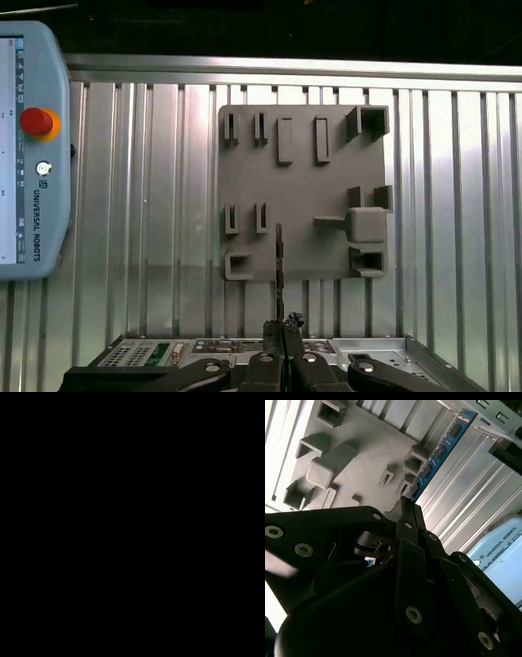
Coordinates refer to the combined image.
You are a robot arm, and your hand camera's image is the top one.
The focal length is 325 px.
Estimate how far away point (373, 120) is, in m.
0.401
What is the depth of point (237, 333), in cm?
39.5
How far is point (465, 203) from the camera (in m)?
0.414
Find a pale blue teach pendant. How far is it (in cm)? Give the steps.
Position in the image: (32, 156)
Endpoints: (35, 21), (35, 278)
Size in pixels = 278 - 21 = 257 px
Actual size ≈ 29.2 cm
Depth = focal length * actual size / size in pixels = 325 * 29.2 / 257 = 36.9 cm
